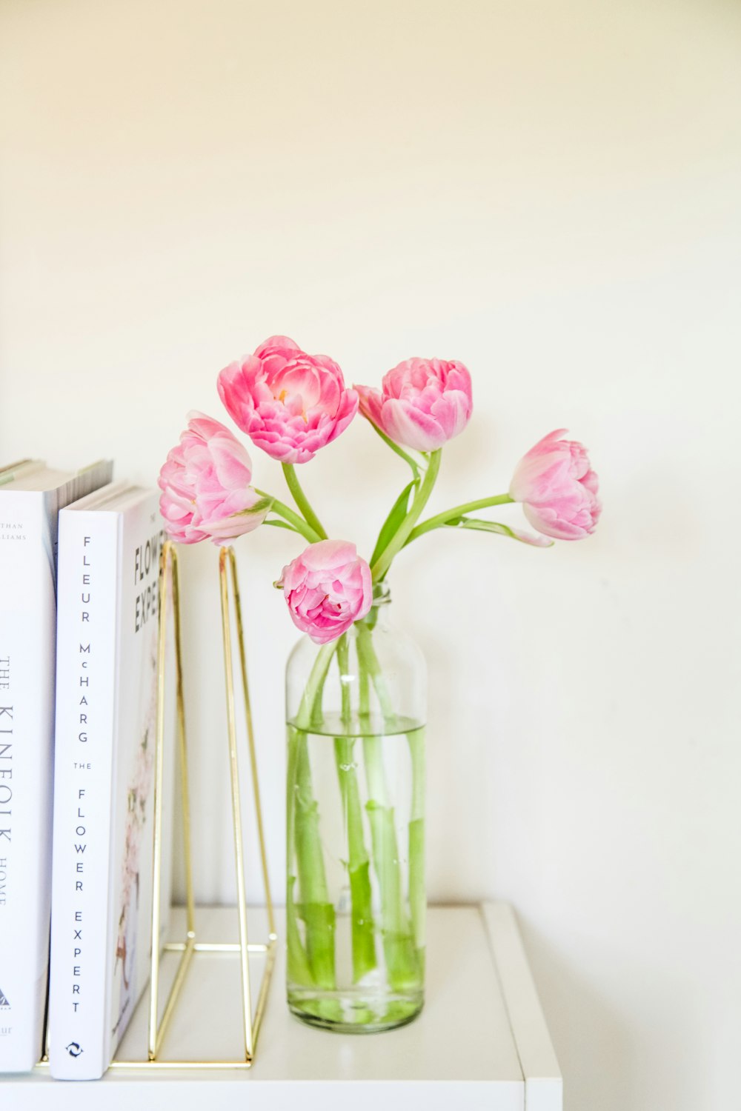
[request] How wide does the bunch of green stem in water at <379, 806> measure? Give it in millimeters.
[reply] 65 mm
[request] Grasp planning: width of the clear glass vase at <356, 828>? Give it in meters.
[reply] 0.064 m
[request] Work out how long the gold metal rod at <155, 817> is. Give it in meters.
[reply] 0.238 m
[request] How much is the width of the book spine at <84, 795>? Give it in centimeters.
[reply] 2.2 cm
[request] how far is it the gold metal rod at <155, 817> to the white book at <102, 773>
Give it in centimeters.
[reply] 5.6 cm
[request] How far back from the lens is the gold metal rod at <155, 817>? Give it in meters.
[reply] 0.765 m
